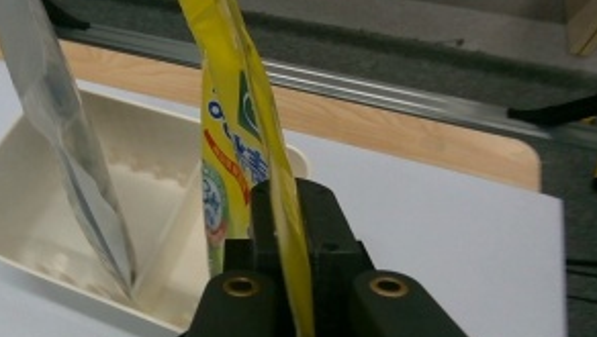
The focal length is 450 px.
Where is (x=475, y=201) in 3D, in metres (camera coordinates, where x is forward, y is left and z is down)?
(0.417, -0.157, 0.030)

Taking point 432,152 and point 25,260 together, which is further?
point 432,152

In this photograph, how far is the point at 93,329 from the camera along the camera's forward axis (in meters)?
0.328

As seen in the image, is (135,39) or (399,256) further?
(135,39)

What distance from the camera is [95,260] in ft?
1.169

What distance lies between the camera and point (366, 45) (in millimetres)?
1441

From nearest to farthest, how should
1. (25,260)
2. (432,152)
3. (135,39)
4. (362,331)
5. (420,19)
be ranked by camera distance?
(362,331)
(25,260)
(432,152)
(135,39)
(420,19)

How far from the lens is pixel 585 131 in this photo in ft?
4.194

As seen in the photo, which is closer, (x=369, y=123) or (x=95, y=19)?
(x=369, y=123)

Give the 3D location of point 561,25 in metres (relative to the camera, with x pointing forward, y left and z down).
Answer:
(1.528, -0.830, -0.454)

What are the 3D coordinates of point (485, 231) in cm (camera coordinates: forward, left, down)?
(40.0, -16.0, 5.5)

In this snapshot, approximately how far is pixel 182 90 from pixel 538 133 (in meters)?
1.097

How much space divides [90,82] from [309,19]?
110.9cm

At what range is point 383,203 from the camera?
41.0 cm

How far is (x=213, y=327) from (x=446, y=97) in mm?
1363

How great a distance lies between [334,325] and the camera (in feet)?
0.255

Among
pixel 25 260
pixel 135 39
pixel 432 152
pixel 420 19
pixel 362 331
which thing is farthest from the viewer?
pixel 420 19

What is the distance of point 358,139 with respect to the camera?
18.72 inches

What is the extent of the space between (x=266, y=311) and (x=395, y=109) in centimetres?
127.0

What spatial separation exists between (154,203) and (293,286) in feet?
1.120

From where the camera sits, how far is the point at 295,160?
325 millimetres

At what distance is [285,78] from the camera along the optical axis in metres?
1.338

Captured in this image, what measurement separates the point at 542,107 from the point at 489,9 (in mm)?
426
